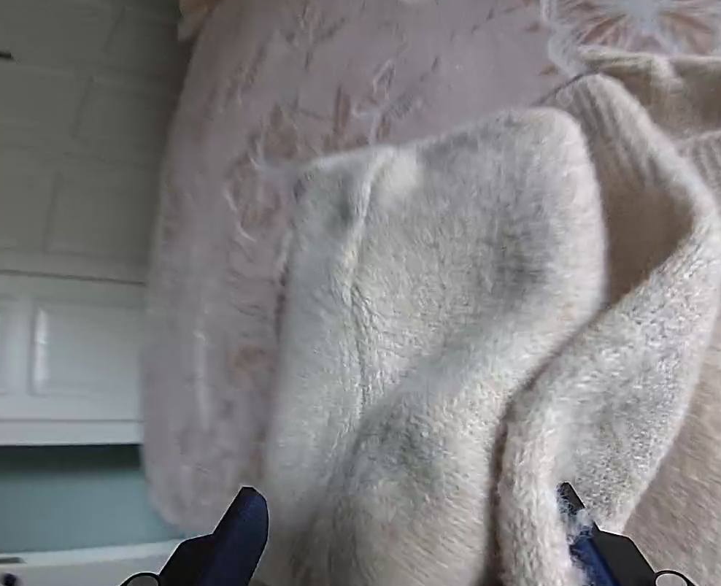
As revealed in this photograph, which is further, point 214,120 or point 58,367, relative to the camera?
point 58,367

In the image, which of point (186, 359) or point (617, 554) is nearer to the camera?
point (617, 554)

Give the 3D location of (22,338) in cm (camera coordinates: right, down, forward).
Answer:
(-91.8, 6.9, 97.2)

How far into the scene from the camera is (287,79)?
41.5 centimetres

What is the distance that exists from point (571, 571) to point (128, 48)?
1.841m

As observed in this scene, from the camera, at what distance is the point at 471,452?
100 millimetres

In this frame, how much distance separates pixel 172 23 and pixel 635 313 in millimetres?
1935

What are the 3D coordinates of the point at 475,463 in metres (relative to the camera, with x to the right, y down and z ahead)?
(0.027, 0.040, 0.099)

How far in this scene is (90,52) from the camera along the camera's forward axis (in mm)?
1238

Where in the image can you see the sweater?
(459, 355)

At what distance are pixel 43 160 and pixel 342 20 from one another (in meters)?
1.213

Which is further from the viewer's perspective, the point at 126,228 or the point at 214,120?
the point at 126,228

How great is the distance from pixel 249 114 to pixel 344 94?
0.187 meters

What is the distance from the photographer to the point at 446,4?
0.860ft

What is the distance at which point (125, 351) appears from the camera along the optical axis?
1168 mm

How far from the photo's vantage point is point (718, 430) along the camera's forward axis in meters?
0.112

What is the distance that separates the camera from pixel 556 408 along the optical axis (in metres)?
0.102

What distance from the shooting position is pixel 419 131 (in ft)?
0.837
